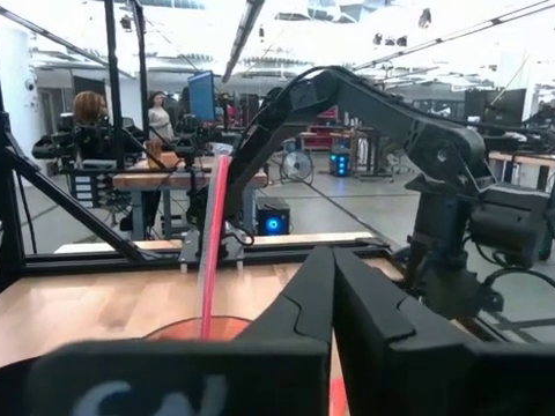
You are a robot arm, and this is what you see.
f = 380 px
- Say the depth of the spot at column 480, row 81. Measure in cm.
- Around 498.4 centimetres.
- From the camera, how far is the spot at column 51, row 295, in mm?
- Around 678 millimetres.
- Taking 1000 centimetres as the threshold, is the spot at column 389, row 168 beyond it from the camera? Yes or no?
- No.
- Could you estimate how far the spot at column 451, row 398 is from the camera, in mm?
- Around 39 millimetres.
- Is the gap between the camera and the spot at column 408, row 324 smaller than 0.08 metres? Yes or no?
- Yes.
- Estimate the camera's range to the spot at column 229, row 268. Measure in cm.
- Around 77.3 centimetres.
